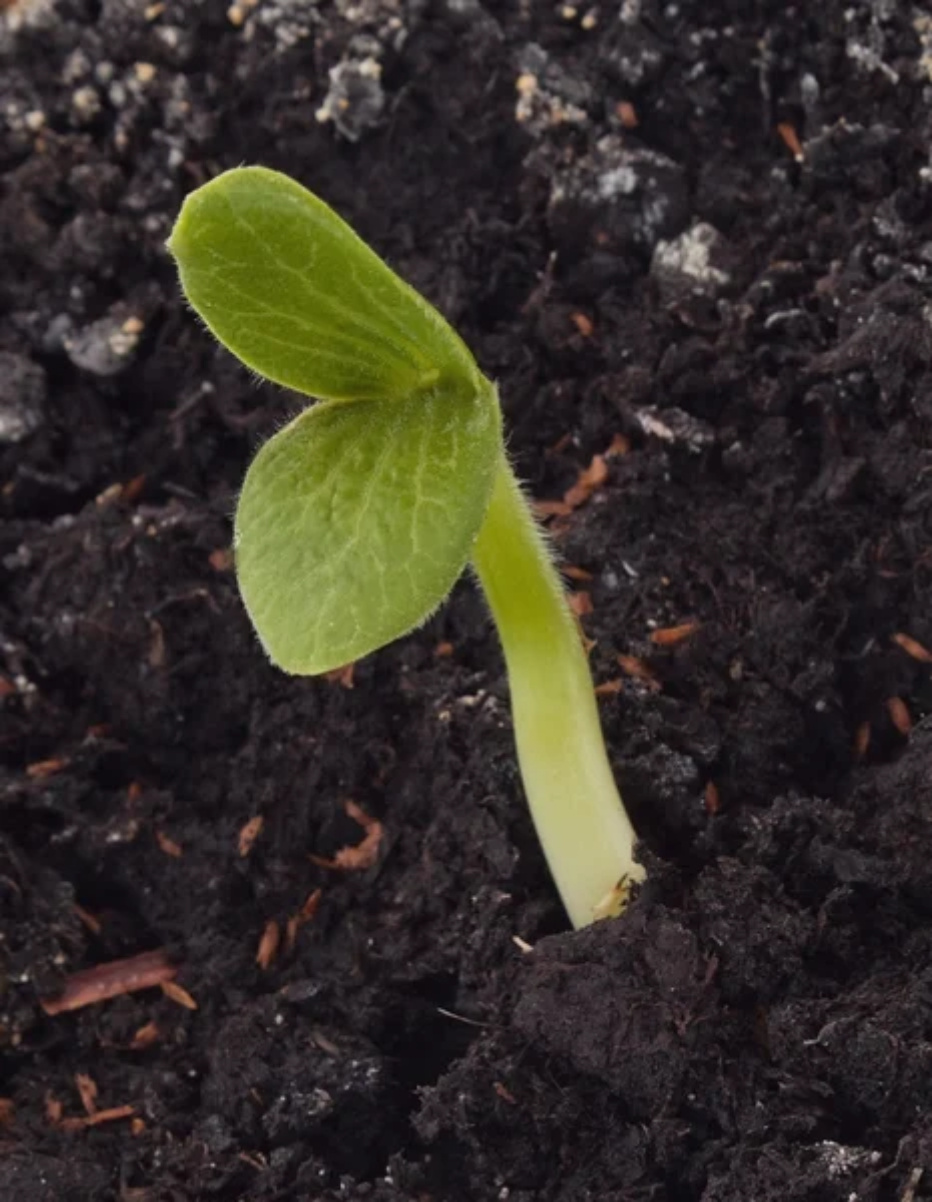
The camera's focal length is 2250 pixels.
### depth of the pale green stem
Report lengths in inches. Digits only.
7.0

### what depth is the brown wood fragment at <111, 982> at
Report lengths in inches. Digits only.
7.6

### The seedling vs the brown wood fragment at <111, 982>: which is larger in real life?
seedling

